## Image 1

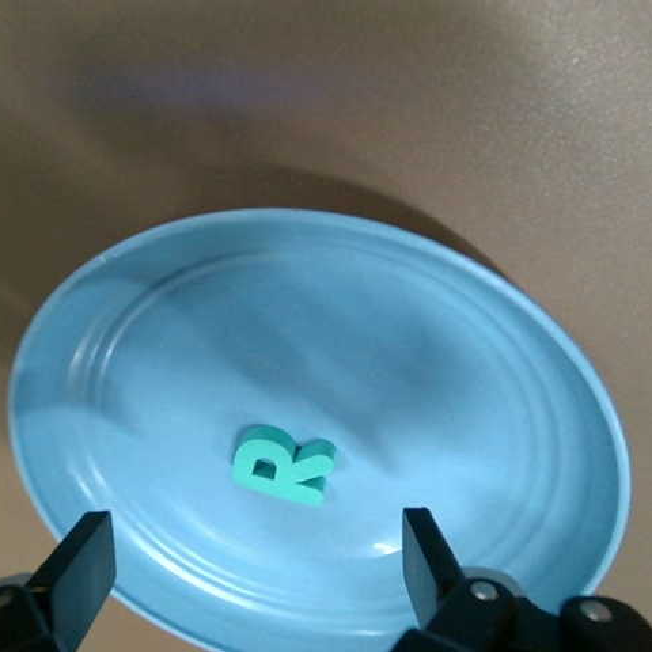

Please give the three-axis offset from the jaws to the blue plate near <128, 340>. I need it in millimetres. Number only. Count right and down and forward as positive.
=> (-43, -55, 13)
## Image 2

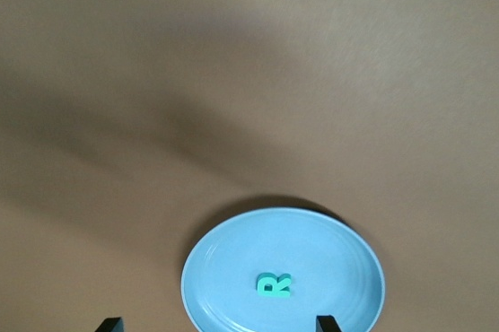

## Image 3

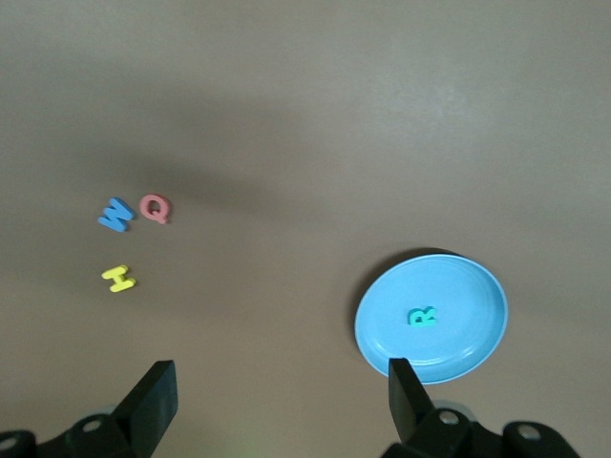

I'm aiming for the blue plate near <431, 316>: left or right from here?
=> right
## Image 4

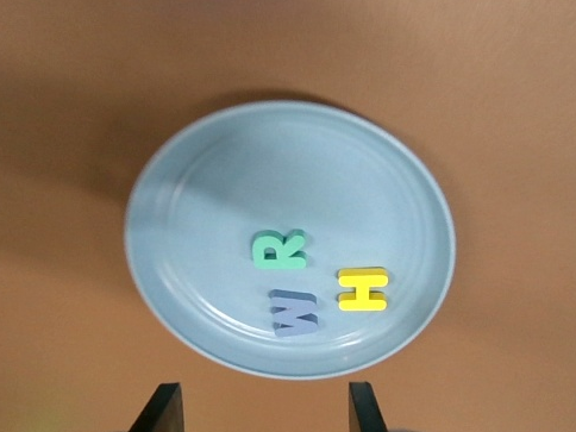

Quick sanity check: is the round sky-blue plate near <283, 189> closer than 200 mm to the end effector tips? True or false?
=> True.
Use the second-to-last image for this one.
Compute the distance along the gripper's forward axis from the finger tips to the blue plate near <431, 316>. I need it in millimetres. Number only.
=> 321
